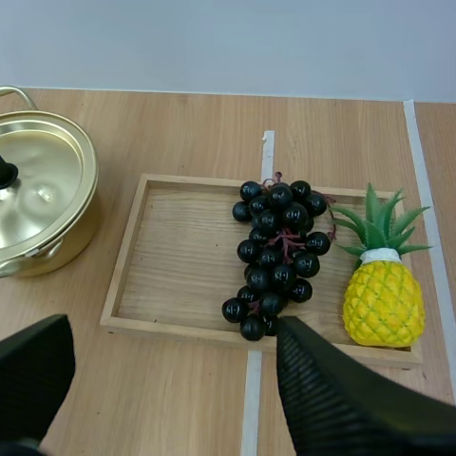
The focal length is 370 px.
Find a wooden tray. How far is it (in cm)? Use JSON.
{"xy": [179, 268], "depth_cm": 34.9}
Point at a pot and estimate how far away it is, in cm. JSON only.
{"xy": [3, 201], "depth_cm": 31.5}
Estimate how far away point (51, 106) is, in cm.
47.7
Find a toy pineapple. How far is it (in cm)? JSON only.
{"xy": [383, 313], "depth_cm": 26.2}
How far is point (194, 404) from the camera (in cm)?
30.0
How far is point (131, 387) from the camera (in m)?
0.309
